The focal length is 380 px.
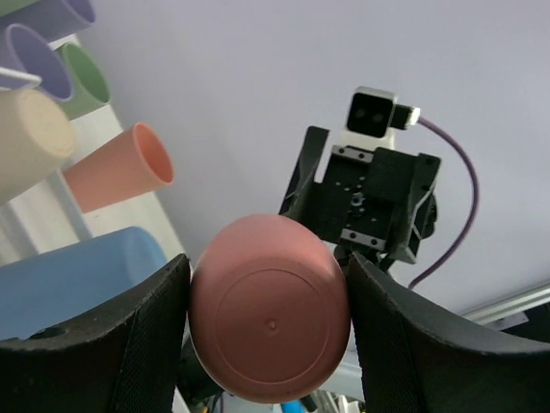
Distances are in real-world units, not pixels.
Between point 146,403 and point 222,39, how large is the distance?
2.522 feet

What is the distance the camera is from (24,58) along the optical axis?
0.390 m

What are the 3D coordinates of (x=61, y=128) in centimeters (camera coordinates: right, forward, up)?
(-15.6, 27.2, 5.6)

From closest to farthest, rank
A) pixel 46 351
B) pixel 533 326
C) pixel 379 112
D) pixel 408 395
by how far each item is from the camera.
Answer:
pixel 46 351
pixel 408 395
pixel 379 112
pixel 533 326

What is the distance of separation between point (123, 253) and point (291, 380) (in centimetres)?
16.7

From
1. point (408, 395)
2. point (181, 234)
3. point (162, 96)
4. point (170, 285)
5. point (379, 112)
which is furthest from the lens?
point (181, 234)

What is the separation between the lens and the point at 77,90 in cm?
42.0

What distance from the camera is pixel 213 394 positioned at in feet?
1.743

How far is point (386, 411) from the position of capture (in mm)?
95

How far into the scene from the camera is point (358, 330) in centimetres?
12.5

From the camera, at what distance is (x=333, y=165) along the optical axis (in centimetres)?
36.7

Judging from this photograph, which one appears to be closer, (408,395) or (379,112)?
(408,395)

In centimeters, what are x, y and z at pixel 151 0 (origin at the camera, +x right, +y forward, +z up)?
(-24.6, 75.3, 41.1)

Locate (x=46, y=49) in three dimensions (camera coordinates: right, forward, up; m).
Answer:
(-0.239, 0.392, 0.164)

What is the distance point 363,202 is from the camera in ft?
1.157

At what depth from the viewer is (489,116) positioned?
0.737 metres

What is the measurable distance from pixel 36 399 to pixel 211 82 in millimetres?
778

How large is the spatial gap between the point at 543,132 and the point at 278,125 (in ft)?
1.697

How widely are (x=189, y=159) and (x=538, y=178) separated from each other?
2.342 ft

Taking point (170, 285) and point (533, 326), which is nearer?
point (170, 285)

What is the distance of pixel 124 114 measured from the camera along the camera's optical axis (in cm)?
80.0

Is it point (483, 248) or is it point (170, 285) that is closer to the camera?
point (170, 285)

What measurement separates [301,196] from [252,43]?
1.810ft
